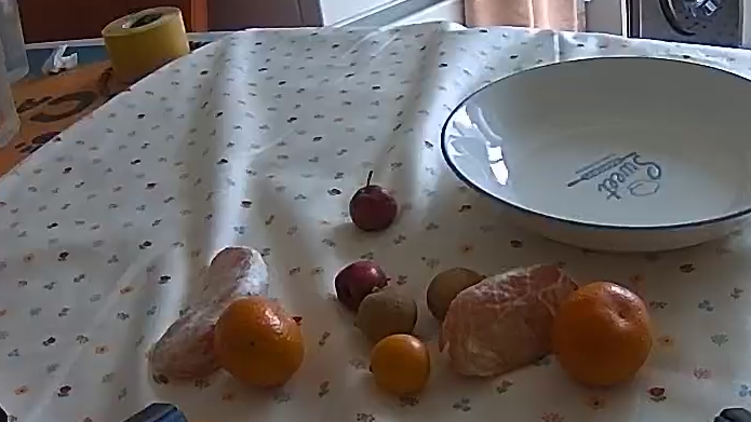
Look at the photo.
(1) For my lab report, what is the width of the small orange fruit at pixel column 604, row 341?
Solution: About 4.0 centimetres
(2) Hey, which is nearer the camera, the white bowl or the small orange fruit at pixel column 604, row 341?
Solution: The small orange fruit
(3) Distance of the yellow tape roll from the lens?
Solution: About 69.7 centimetres
